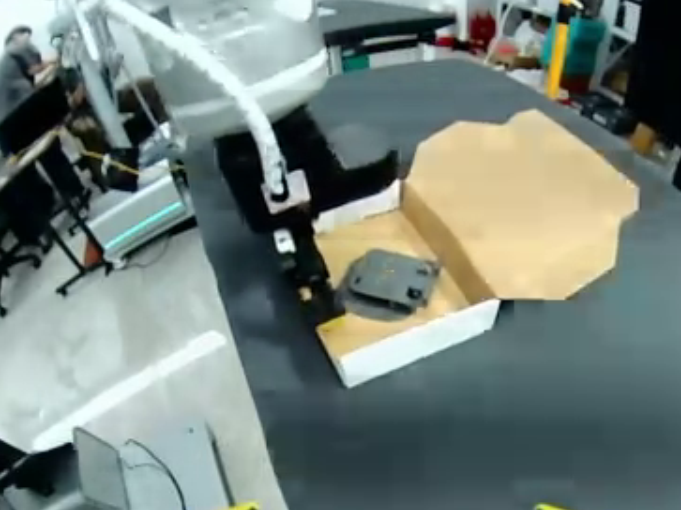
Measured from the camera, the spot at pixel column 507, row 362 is 311 mm away.
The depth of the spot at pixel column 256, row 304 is 400 mm.
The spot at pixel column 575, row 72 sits 2266 mm from the camera.
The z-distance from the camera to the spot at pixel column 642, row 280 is 357 mm.
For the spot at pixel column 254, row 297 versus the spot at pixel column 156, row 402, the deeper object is the spot at pixel column 156, row 402.
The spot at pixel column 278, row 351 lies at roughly 354 mm from the camera.
